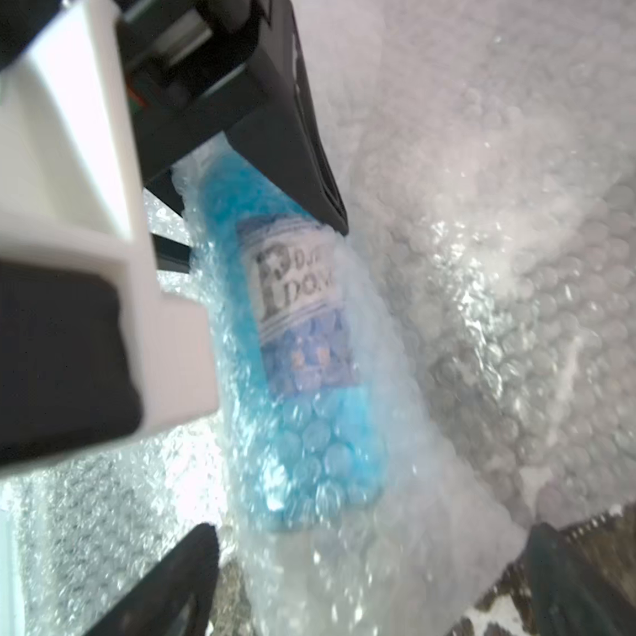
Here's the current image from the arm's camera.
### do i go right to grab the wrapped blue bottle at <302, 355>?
no

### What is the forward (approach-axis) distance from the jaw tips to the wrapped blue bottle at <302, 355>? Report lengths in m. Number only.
0.053

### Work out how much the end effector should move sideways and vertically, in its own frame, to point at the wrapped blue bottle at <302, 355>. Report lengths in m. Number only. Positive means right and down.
-0.025, -0.022

